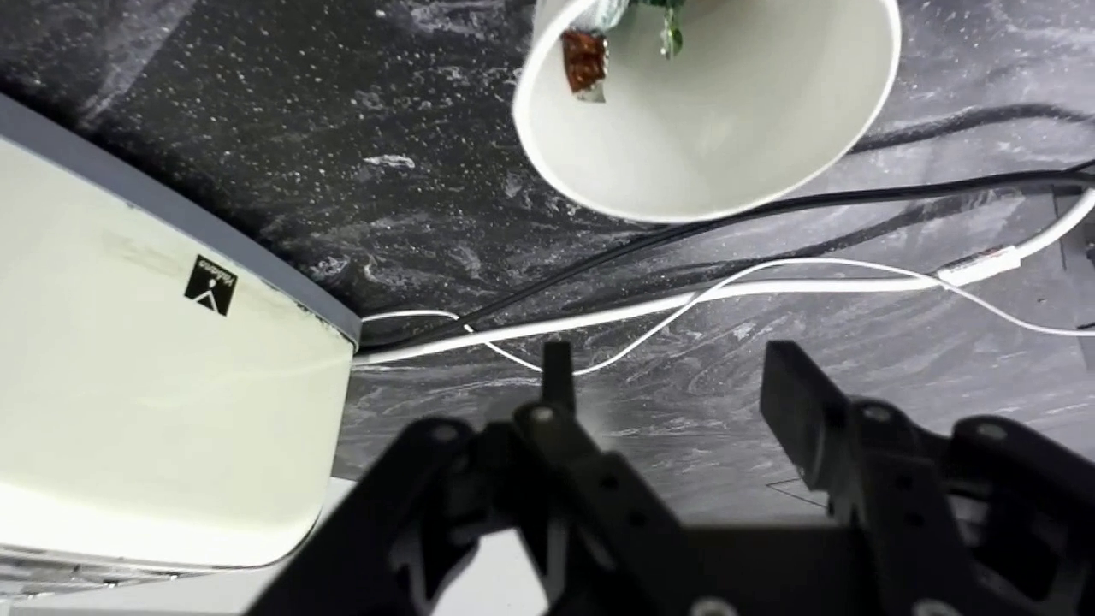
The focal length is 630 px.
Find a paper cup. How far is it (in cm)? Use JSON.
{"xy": [711, 163], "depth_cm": 18.3}
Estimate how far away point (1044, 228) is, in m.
0.386
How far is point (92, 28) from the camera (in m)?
0.244
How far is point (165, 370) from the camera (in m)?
0.297
